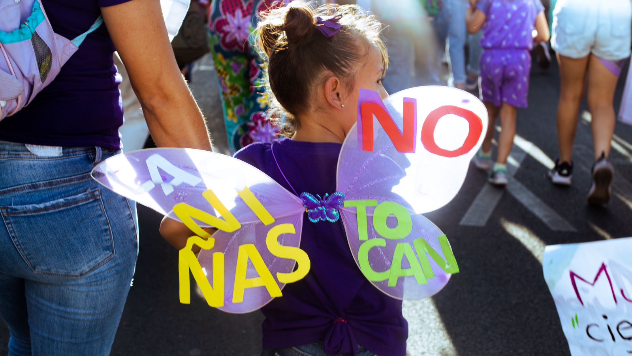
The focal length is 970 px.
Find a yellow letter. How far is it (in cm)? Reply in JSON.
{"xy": [199, 273], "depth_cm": 156.2}
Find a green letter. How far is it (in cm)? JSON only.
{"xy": [435, 256], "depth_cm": 158.5}
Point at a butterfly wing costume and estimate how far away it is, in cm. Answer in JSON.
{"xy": [364, 201], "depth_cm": 158.7}
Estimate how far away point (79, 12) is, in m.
1.54
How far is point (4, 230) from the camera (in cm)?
153.4
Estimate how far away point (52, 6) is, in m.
1.52
